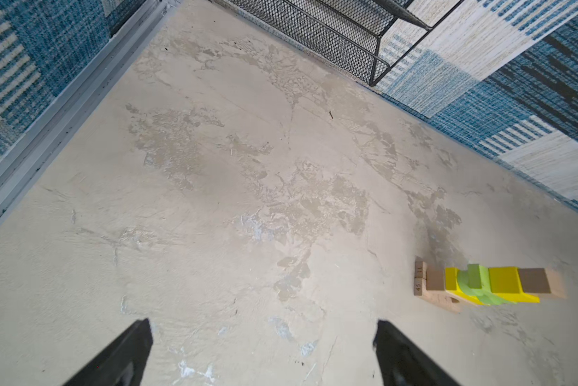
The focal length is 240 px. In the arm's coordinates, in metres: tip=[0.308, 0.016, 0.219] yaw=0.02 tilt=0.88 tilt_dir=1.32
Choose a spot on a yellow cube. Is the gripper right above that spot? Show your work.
Yellow cube: at (506, 283)
Where the gripper would land: (206, 288)
Error right in the image ≈ 0.344 m
Error up in the image ≈ 0.002 m
Image right, in the arm's axes = (cos(yaw), sin(yaw)) = (cos(0.02), sin(0.02)) = (1.000, 0.020)
Image up, in the arm's axes = (-sin(yaw), cos(yaw)) = (-0.020, 1.000)
Move = error right × image right + error up × image up = 0.344 × (1.000, 0.020) + 0.002 × (-0.020, 1.000) = (0.344, 0.009) m
Target = tip + move = (0.308, 0.016) + (0.344, 0.009) = (0.652, 0.025) m
Distance to move = √(0.344² + 0.009²) = 0.344 m
Lined up (within 0.02 m)? 0.344 ≥ 0.02, so no
